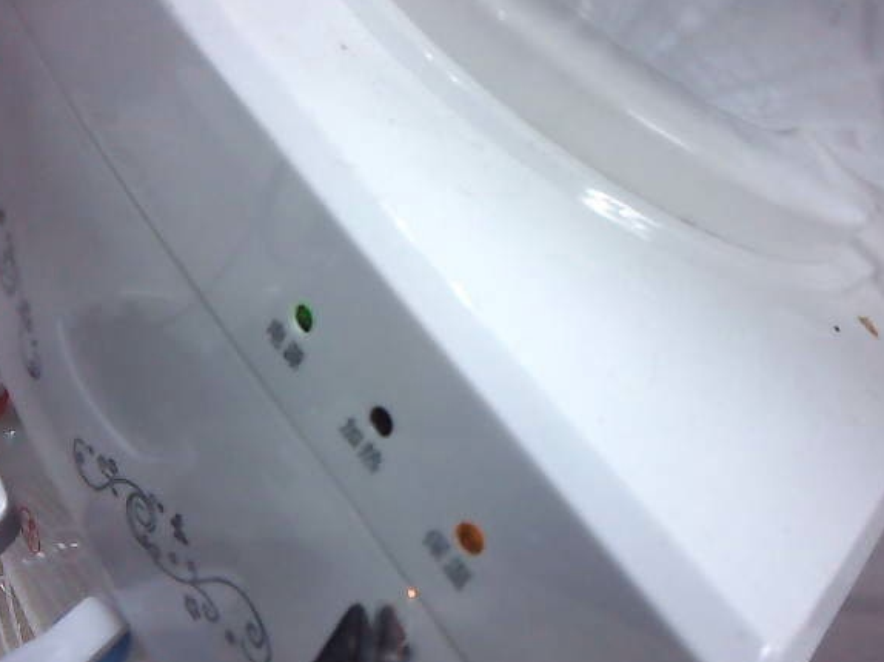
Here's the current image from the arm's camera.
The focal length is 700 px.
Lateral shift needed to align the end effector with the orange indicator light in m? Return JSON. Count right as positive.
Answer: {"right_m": 0.015}
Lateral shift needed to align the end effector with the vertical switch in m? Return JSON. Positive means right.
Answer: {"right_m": -0.098}
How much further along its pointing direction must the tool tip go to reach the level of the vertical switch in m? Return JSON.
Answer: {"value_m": 0.051}
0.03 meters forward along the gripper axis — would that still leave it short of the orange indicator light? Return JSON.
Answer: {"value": false}
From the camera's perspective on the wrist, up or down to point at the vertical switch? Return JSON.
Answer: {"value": "down"}
